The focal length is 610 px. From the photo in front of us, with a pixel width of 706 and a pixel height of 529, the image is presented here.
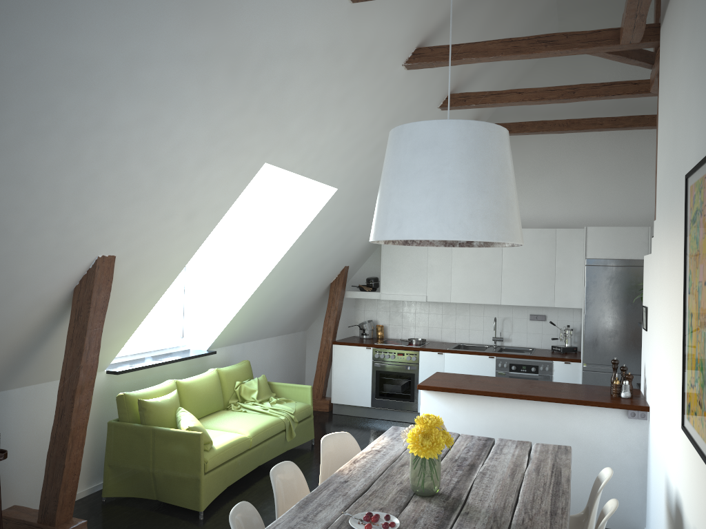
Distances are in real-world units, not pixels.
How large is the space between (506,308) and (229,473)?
4.19m

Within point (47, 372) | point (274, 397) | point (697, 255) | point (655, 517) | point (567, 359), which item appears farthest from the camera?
point (567, 359)

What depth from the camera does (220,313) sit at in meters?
6.22

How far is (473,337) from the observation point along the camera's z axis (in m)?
7.79

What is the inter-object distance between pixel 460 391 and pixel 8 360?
10.4ft

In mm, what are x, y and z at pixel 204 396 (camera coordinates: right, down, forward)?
(-1342, 1193, 5524)

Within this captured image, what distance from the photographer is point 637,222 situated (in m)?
7.15

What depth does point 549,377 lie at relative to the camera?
22.1ft

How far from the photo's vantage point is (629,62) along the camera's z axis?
4.78m

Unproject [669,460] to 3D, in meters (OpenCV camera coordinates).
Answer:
(1.73, 1.07, 3.34)

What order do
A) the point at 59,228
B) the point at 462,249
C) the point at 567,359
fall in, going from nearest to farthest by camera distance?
1. the point at 59,228
2. the point at 567,359
3. the point at 462,249

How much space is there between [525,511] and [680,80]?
2.40 meters

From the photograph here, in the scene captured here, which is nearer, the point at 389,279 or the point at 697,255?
the point at 697,255

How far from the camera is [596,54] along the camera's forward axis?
4627 millimetres

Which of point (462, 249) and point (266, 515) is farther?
point (462, 249)

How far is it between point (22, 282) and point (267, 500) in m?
2.50

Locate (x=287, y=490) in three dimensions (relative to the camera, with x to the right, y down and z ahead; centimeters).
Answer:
(-34, 117, 315)

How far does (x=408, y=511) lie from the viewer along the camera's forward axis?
2635 millimetres

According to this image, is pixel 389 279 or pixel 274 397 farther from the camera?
pixel 389 279

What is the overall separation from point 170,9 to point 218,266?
3650mm

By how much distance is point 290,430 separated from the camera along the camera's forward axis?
577 centimetres

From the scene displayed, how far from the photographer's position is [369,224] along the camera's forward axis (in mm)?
7263

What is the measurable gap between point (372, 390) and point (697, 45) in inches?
215
